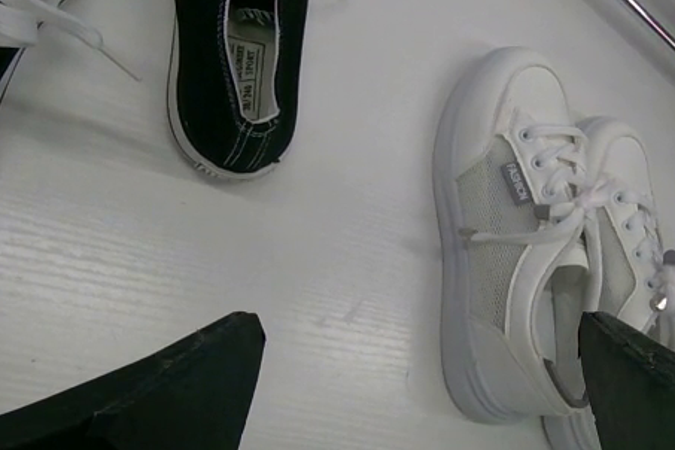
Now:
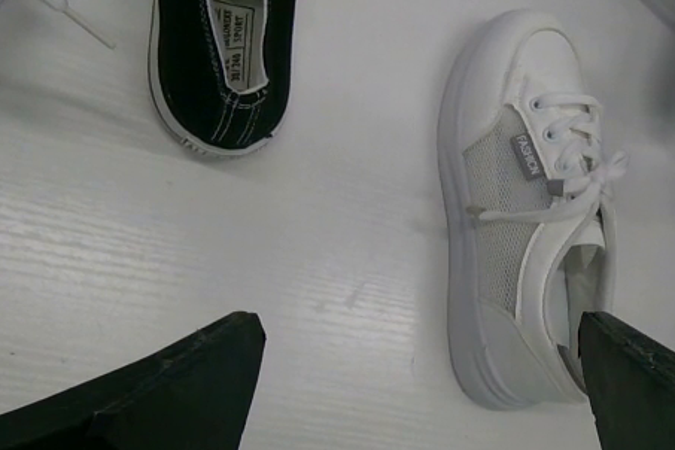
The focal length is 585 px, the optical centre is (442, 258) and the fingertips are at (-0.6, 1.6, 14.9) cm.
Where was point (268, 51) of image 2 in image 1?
[279, 83]
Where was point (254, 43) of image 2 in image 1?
[264, 76]
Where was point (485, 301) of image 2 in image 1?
[475, 318]
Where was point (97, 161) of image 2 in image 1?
[117, 183]
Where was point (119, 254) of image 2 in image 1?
[135, 268]
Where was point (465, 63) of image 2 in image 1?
[460, 96]
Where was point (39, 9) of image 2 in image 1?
[72, 45]
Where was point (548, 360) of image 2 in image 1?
[536, 374]
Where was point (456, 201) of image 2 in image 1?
[450, 224]
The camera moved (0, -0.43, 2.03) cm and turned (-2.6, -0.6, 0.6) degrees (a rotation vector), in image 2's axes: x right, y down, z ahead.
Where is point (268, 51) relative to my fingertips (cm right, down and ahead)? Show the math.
Match in image 1: (279, 83)
Lens distortion: small
Without the rotation = (279, 83) rotated by (2.6, 0.6, -0.6) degrees = (281, 56)
Disparity in x = 281 - 268 = 13 px
Pixels from centre = 281 - 442 = -161 px
Depth = (focal length * move right - pixels from centre * move ahead) / disparity = (585 * 0 - (-161) * 2.03) / 13 = (0 - (-326.83)) / 13 = 326.83 / 13 = 25.1 cm
Right of the camera = (x - centre x) * depth / focal length = (268 - 442) * 25.1 / 585 = -7.5 cm
Down from the camera = (y - centre y) * depth / focal length = (51 - 258) * 25.1 / 585 = -8.9 cm
From the fingertips = (right, down, depth) - fingertips = (-7.5, -8.9, 25.1) - (-0.6, 1.6, 14.9) = (-6.9, -10.5, 10.2) cm
Between the fingers? no
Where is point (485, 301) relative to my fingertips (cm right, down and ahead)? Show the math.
Match in image 1: (475, 318)
Lens distortion: small
Without the rotation = (475, 318) rotated by (2.6, 0.6, -0.6) degrees = (482, 291)
Disparity in y = 291 - 301 = -10 px
Pixels from centre = 291 - 258 = 33 px
Depth = (focal length * move down - pixels from centre * move ahead) / disparity = (585 * (-0.43) - 33 * 2.03) / (-10) = (-251.55 - 66.99) / (-10) = -318.54 / (-10) = 31.9 cm
Right of the camera = (x - centre x) * depth / focal length = (485 - 442) * 31.9 / 585 = 2.3 cm
Down from the camera = (y - centre y) * depth / focal length = (301 - 258) * 31.9 / 585 = 2.3 cm
From the fingertips = (right, down, depth) - fingertips = (2.3, 2.3, 31.9) - (-0.6, 1.6, 14.9) = (2.9, 0.7, 17.0) cm
Between the fingers? no
